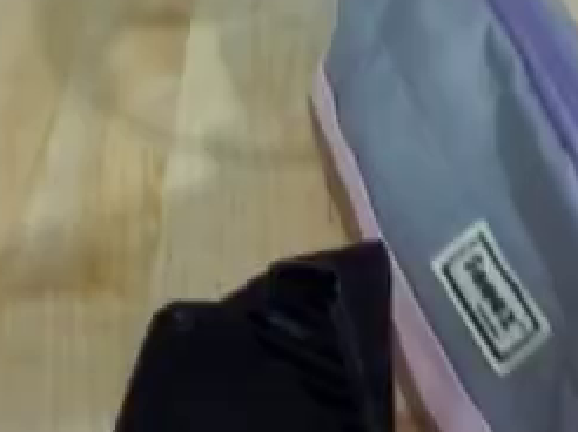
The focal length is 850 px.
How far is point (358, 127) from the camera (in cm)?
29.3
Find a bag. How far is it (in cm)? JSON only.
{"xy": [473, 113], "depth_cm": 25.0}
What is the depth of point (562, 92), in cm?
22.9
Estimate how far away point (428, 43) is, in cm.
27.2
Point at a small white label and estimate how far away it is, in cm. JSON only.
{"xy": [503, 320], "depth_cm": 22.5}
